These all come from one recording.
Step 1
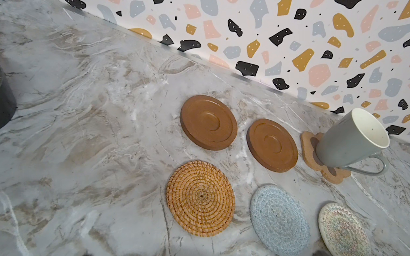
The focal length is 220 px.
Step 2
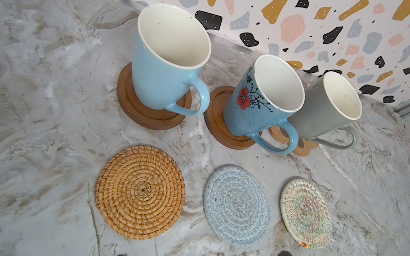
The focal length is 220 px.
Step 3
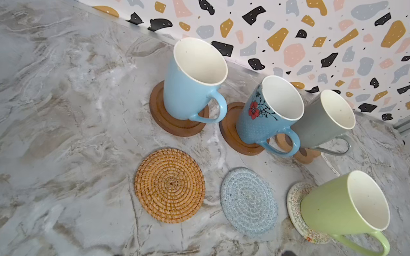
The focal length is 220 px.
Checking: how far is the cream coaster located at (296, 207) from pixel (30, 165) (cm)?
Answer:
41.4
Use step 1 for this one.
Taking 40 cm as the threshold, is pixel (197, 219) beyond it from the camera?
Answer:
no
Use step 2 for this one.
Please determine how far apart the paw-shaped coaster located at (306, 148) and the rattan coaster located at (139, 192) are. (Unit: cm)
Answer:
31.6
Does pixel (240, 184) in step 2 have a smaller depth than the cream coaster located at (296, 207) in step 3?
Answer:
yes
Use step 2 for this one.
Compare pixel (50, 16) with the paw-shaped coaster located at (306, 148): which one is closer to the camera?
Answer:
pixel (50, 16)
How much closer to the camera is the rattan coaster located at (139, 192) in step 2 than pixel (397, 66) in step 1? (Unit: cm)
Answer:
26.3
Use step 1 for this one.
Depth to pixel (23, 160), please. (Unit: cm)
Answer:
26.4
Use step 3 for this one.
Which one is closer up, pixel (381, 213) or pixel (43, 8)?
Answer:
pixel (381, 213)
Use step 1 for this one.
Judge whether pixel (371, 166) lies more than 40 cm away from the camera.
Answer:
yes
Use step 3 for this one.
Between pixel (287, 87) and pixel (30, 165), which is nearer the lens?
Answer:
pixel (30, 165)
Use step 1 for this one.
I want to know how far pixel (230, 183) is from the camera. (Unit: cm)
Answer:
35.0
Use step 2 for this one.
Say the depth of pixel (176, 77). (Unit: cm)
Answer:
24.1
